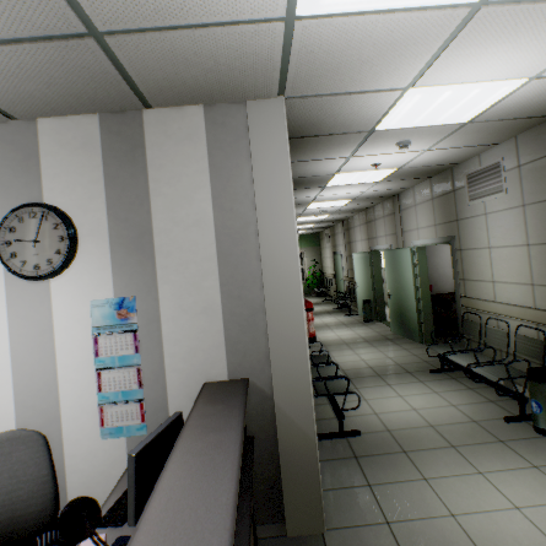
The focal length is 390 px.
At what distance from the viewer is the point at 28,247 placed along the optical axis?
9.46 feet

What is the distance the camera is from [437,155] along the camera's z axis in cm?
536

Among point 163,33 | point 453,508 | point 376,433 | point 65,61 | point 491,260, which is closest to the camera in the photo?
point 163,33

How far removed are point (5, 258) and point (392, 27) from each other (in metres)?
3.02

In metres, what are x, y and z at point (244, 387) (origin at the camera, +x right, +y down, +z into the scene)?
(-0.20, 0.78, 2.76)

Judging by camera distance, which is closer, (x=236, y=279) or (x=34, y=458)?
(x=34, y=458)

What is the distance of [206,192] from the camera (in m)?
2.97

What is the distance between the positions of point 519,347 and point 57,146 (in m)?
5.51

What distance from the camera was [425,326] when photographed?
8274 millimetres

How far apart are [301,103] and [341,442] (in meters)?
3.52

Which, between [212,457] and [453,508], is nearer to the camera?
[212,457]

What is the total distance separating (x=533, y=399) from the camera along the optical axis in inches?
166

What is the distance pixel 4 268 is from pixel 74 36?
72.3 inches

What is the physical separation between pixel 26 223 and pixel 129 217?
74cm

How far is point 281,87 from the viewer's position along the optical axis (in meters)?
2.79

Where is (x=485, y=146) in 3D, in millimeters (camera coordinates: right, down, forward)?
(2803, -1681, 5123)

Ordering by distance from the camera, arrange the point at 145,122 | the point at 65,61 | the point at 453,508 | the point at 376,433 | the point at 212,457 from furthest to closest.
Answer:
the point at 376,433 → the point at 453,508 → the point at 145,122 → the point at 65,61 → the point at 212,457

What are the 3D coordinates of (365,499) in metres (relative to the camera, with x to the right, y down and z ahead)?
(0.76, 1.88, 3.39)

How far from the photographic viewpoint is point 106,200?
2949 mm

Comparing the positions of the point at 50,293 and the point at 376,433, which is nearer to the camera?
the point at 50,293

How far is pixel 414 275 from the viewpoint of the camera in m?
8.32

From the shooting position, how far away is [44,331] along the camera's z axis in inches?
117

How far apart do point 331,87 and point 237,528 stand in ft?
9.25
